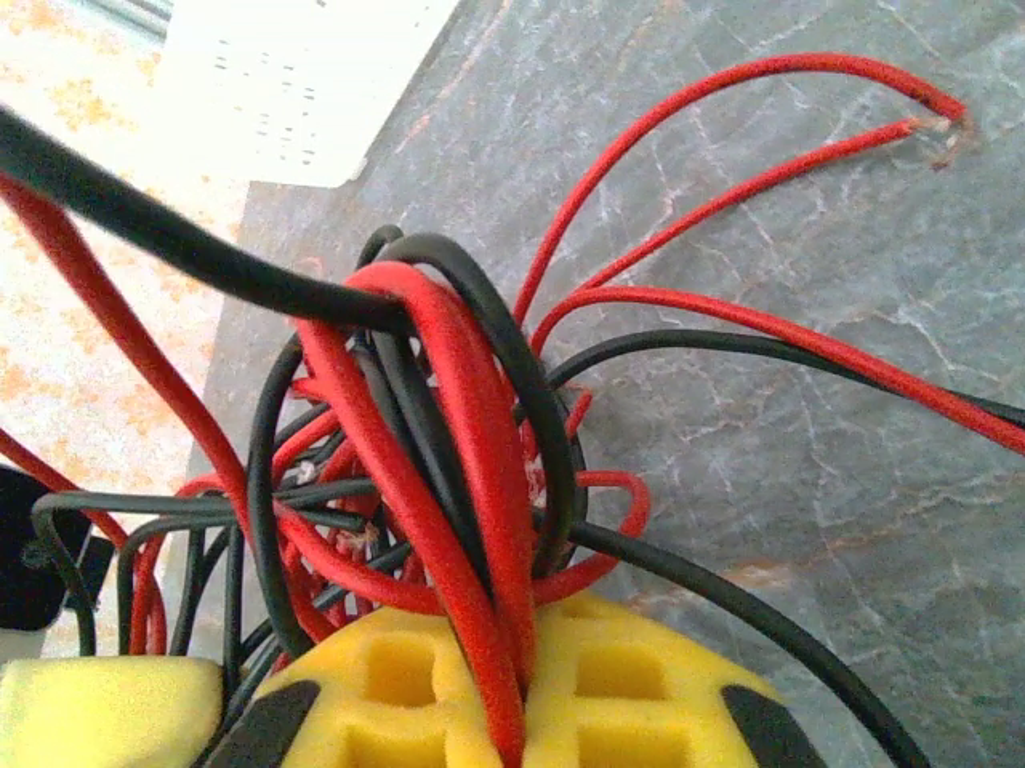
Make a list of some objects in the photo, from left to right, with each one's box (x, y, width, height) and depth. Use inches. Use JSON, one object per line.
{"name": "black plastic part", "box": [0, 467, 90, 165], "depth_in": 6.8}
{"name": "black plastic part", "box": [66, 536, 49, 74], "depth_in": 7.6}
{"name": "white perforated board", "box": [157, 0, 299, 187], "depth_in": 11.6}

